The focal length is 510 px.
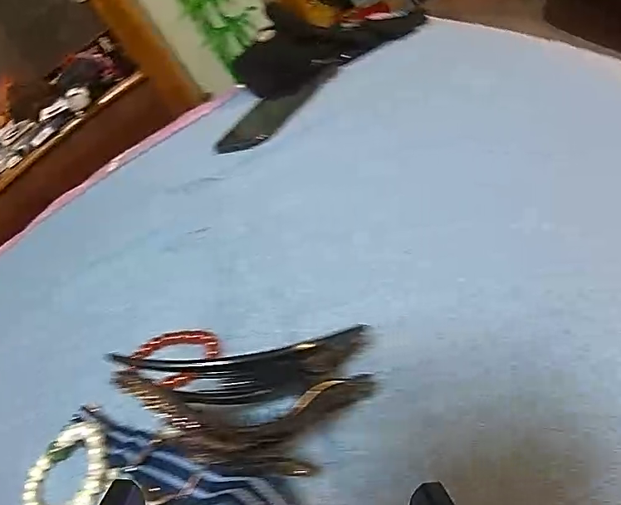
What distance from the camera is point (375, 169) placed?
349 millimetres

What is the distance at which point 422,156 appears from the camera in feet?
1.10

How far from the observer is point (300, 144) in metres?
0.44

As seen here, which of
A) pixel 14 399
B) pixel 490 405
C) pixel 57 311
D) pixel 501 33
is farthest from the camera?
pixel 501 33

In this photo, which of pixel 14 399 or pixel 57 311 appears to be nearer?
pixel 14 399

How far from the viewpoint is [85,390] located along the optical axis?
30.6cm

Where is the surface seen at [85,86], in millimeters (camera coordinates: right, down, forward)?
(-364, -292, 765)

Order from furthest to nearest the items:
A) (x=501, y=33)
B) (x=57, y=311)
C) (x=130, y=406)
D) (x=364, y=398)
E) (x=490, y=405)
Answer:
(x=501, y=33) > (x=57, y=311) > (x=130, y=406) > (x=364, y=398) > (x=490, y=405)

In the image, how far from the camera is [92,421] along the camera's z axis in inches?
10.49

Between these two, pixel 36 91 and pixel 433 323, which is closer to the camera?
pixel 433 323

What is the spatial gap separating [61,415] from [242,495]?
0.598 ft

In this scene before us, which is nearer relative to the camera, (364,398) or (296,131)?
(364,398)

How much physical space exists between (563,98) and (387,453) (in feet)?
0.92

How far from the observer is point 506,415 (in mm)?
169

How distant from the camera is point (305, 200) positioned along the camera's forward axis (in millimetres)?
358

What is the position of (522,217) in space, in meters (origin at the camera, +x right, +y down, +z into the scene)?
(0.108, -0.022, 0.246)

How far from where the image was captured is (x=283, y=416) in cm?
21.0

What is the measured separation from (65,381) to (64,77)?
0.71 meters

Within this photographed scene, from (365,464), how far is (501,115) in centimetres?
26.3

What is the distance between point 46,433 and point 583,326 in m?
0.32

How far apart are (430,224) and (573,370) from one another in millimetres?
124

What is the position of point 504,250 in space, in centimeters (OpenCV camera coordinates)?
(9.3, -0.4, 23.5)

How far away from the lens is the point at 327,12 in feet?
12.12
